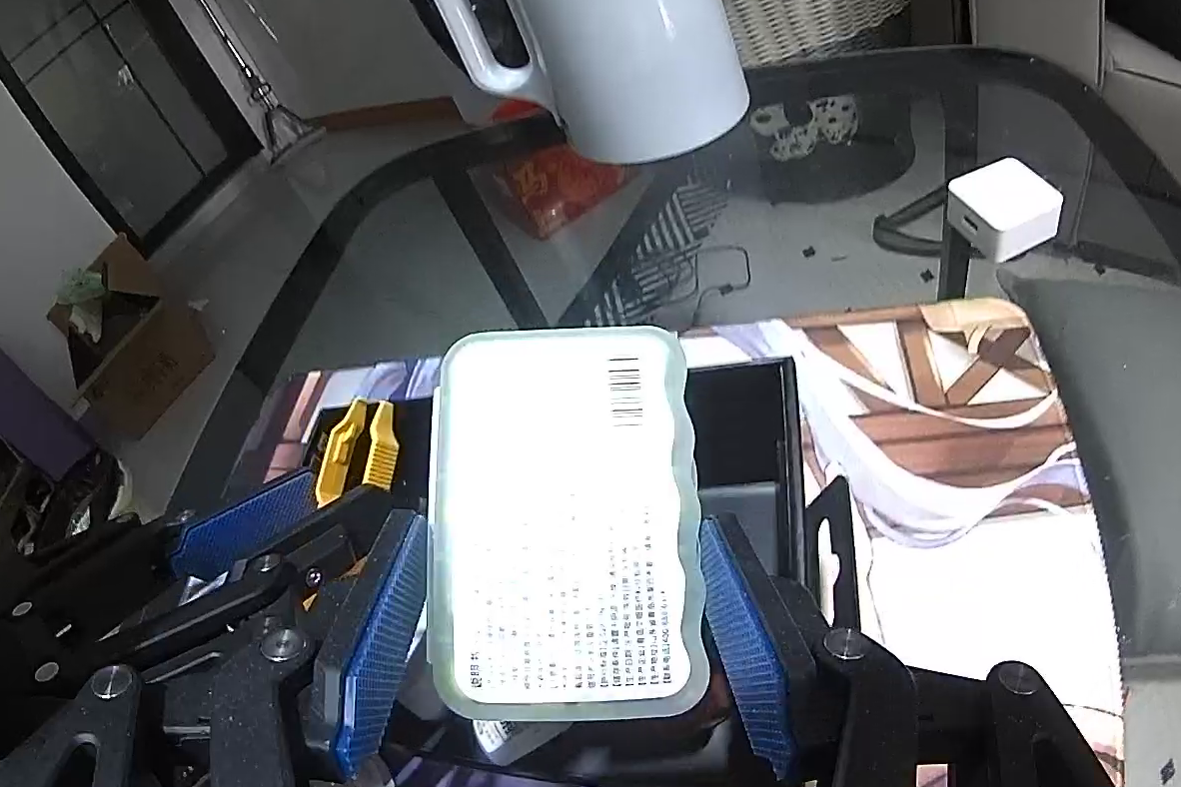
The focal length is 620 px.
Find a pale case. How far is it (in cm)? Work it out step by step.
Location: (569, 522)
Opposite edges: (429, 532), (701, 518)
Span in pixels = √((701 − 429)² + (532 − 518)²) = 272 px
True span ≈ 5.1 cm
Depth = focal length × true span / span in pixels = 620 × 5.1 / 272 = 11.6 cm
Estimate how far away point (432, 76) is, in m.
1.65
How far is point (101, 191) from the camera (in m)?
1.78
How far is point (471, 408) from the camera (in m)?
0.12
